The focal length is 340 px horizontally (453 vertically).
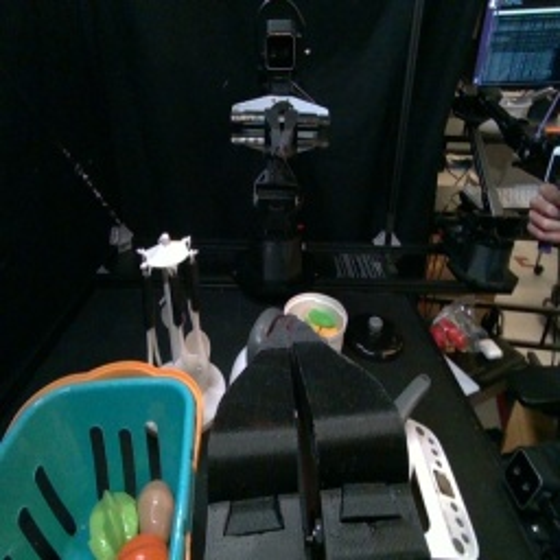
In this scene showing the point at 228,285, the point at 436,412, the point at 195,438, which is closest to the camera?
the point at 195,438

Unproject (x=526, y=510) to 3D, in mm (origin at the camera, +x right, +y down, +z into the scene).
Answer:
(293, 205, 407)

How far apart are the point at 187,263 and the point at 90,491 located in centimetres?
22.6

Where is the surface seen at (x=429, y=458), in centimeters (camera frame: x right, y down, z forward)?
(18.6, 16.6, 42.7)

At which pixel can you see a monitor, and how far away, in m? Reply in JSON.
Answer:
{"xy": [521, 40], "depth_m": 1.086}

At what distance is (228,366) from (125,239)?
1.590 ft

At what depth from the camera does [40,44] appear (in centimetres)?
62.9

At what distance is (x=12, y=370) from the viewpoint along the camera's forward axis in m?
0.557

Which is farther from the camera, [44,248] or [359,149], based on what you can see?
[359,149]

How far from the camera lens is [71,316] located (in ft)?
2.215

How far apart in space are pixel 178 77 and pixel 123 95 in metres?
0.143

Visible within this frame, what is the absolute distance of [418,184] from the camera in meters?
0.902

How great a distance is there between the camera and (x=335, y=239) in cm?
95.7

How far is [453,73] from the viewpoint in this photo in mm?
801

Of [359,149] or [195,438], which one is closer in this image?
[195,438]

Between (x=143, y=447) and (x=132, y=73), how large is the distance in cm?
69.4

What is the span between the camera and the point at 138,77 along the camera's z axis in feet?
2.650

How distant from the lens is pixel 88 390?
1.188ft
